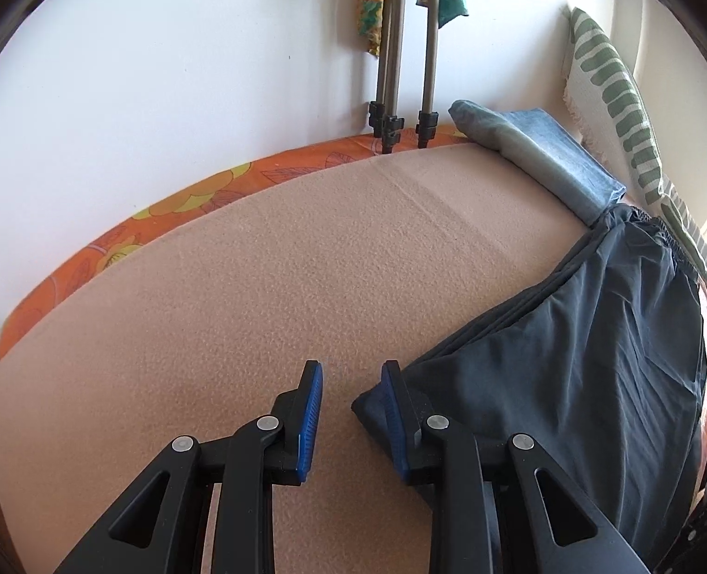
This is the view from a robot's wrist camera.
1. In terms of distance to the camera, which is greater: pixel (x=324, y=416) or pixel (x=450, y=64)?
Pixel (x=450, y=64) is further.
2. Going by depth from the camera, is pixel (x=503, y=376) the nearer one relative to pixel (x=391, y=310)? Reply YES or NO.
YES
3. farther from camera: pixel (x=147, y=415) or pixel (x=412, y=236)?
Pixel (x=412, y=236) is the more distant one.
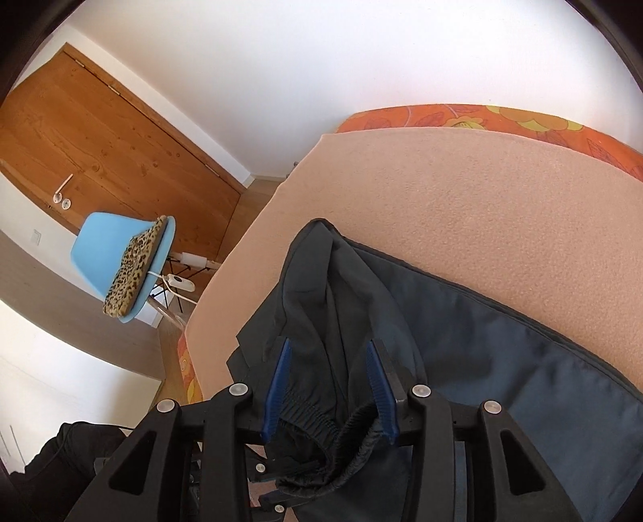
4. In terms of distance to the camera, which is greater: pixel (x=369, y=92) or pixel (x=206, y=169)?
Pixel (x=206, y=169) is further.
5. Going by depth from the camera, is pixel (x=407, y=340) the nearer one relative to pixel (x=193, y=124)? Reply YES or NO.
YES
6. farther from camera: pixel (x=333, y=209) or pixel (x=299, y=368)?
Pixel (x=333, y=209) is the more distant one.
